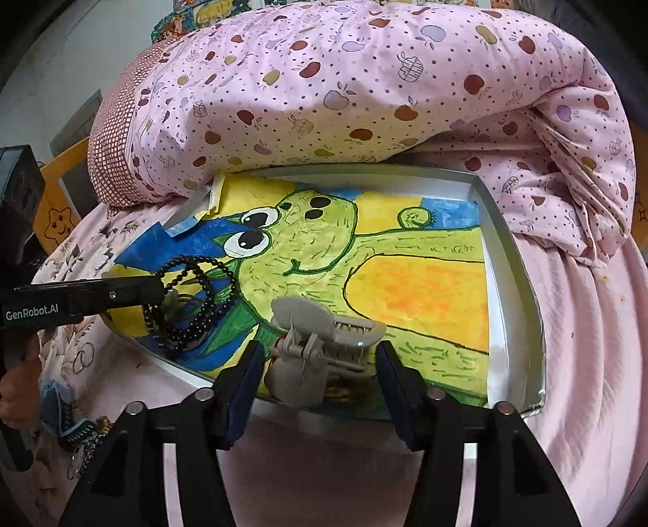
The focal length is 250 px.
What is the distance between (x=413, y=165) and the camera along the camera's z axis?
248mm

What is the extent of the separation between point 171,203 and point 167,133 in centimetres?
15.7

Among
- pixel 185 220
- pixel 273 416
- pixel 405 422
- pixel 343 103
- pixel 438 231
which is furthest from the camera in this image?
pixel 185 220

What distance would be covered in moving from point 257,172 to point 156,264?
17.1cm

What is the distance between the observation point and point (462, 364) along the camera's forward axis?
134mm

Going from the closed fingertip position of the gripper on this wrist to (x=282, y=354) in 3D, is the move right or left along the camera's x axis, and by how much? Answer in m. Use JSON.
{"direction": "left", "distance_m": 0.019}

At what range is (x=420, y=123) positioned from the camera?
0.169 m

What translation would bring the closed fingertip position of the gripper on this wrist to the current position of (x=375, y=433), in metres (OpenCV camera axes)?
(0.030, 0.049, -0.008)

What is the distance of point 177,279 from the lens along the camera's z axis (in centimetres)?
21.5

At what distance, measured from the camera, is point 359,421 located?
0.417ft

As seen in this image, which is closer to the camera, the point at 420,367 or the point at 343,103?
the point at 420,367

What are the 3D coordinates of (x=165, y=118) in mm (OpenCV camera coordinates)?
(-188, -199, 210)

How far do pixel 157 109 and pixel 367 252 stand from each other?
1.076ft

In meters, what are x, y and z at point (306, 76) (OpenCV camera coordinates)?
(-0.011, -0.172, 0.156)

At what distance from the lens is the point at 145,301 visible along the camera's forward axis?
136mm

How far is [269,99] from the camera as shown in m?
0.167

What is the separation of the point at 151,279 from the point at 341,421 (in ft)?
0.493

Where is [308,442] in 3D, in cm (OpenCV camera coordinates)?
(-0.7, 9.1, 12.2)

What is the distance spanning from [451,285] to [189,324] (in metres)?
0.211

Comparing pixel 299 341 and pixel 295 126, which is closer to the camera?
pixel 299 341

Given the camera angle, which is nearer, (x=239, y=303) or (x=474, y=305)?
(x=474, y=305)

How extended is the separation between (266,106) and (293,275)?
15.1 cm

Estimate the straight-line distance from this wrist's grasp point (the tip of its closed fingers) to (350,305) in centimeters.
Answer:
5.8

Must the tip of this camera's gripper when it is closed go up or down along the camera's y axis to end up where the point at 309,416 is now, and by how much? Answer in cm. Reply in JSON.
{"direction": "down", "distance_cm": 4.3}

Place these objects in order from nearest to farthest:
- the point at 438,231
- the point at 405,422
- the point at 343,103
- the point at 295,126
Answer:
the point at 405,422 < the point at 343,103 < the point at 295,126 < the point at 438,231

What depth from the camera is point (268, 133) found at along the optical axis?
7.88 inches

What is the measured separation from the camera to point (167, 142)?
0.734 ft
